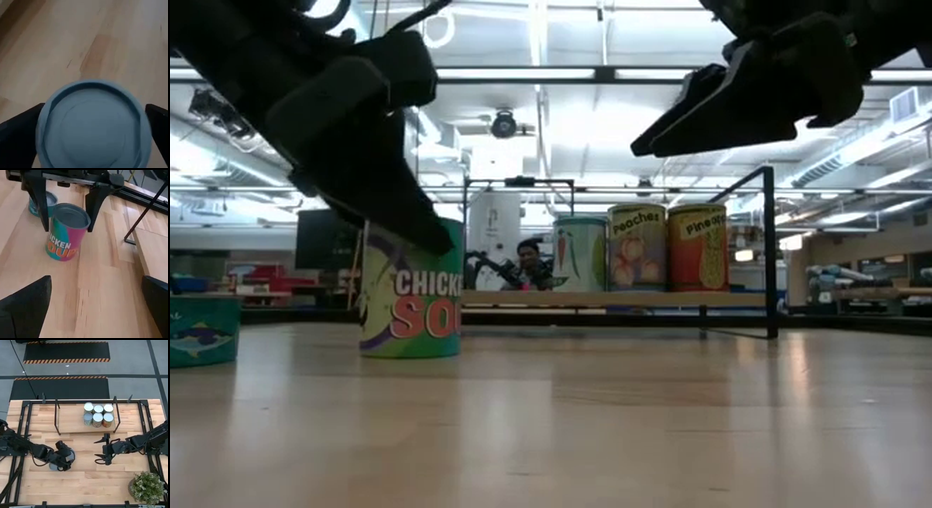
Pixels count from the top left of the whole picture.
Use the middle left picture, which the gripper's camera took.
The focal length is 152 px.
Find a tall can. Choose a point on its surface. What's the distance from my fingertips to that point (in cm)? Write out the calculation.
Where the fingertips would meet: at (99, 281), depth ≈ 10.9 cm
Tall can: at (67, 230), depth ≈ 23.6 cm
Forward = object depth - fingertip depth = 23.6 - 10.9 = 12.7 cm
Right of the fingertips ≈ -3.8 cm
Down from the fingertips ≈ -5.7 cm
Distance = sqrt(forward^2 + right^2 + down^2) = sqrt(12.7^2 + (-3.8)^2 + (-5.7)^2) = 14.4 cm
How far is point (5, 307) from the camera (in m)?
0.061
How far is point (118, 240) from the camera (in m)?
0.388
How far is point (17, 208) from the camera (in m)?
0.336
